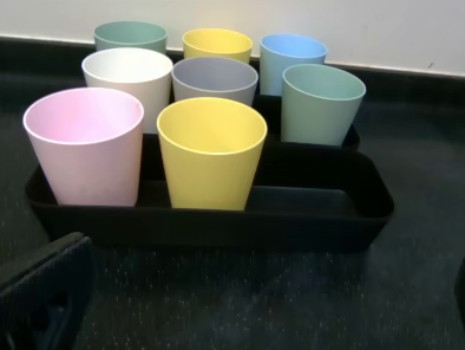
Q: If the yellow cup @ x=213, y=129 rolls and bumps the pink cup @ x=84, y=122, does the pink cup @ x=84, y=122 get pushed right or left as the camera sees it? Return JSON.
A: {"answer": "left"}
Q: Would the pink cup @ x=84, y=122 have to move rightward in the image to sit directly above or below the yellow cup @ x=213, y=129? Return JSON.
A: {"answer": "yes"}
Q: To retreat from the black tray @ x=320, y=200, should a gripper at the image's centre head right or left in the picture? Return JSON.
A: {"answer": "left"}
